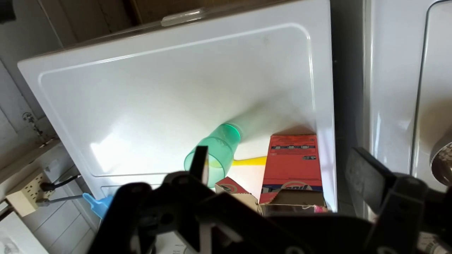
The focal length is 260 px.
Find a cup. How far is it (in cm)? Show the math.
Pixel: (221, 141)
Endpoints: (205, 137), (230, 166)
Size in pixels = √((230 - 205)² + (166 - 137)²) = 38 px
Physical size ≈ 7.9 cm
Depth = focal length · physical size / size in pixels = 260 · 7.9 / 38 = 54.1 cm
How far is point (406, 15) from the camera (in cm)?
43.0
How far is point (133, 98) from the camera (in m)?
0.62
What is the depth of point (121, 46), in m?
0.55
